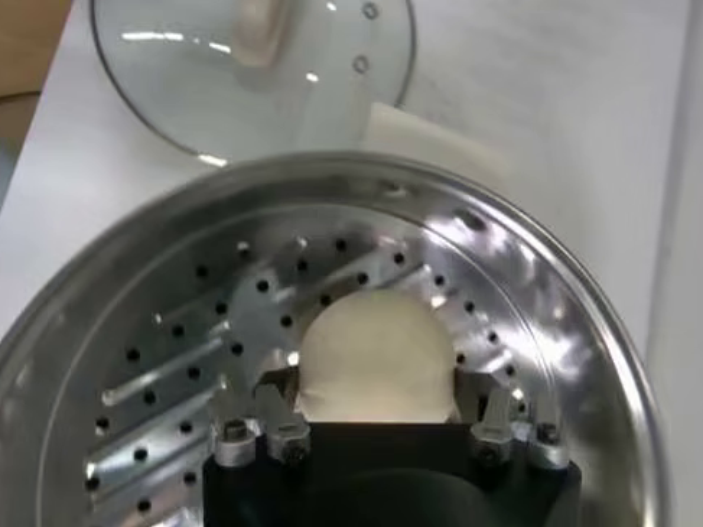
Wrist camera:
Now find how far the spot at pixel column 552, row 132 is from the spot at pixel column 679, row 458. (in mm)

It comes to 343 mm.

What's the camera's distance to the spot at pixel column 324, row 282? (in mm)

254 mm.

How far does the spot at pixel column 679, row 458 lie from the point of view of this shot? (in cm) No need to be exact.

It's about 46 cm away.

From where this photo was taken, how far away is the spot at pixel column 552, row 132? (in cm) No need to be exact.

It's 48 cm away.

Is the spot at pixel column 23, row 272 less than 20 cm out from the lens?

No

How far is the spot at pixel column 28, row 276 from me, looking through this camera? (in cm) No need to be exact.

That's 37 cm.

